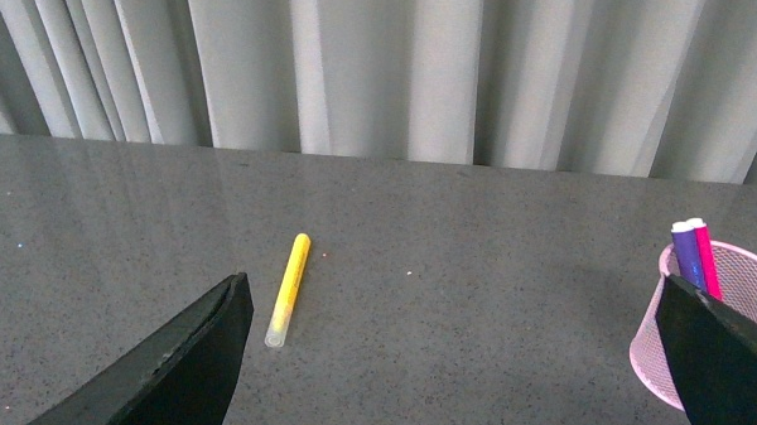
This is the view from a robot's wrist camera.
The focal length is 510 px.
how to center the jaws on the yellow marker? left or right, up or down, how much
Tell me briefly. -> About 11.0 centimetres to the left and 23.3 centimetres down.
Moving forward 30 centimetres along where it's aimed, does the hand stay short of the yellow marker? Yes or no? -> no
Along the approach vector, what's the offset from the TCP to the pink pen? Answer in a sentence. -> It's 19.7 centimetres.
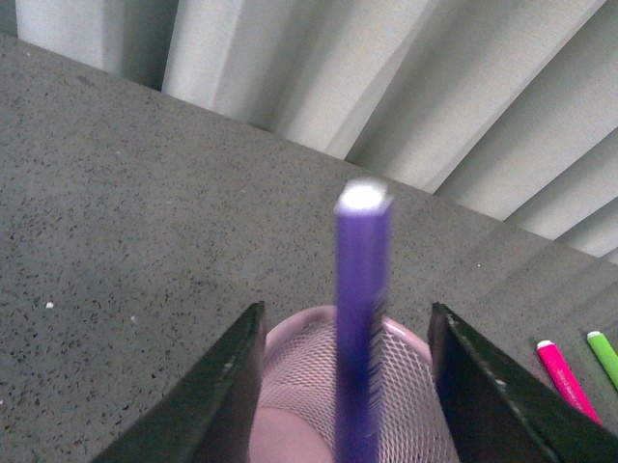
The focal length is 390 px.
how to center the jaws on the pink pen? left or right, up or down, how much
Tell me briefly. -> About 20.9 centimetres to the right and 19.4 centimetres down.
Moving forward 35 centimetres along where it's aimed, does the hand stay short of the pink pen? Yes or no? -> no
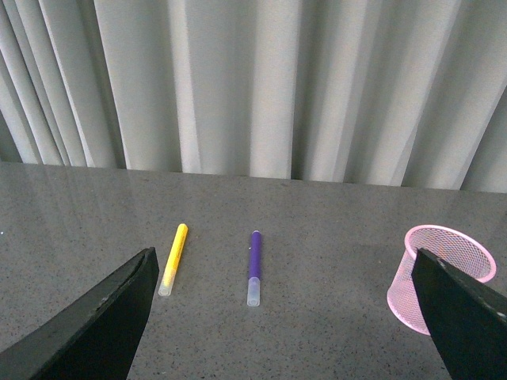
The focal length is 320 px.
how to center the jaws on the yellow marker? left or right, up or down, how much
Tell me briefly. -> About 12.0 centimetres to the left and 23.3 centimetres down.
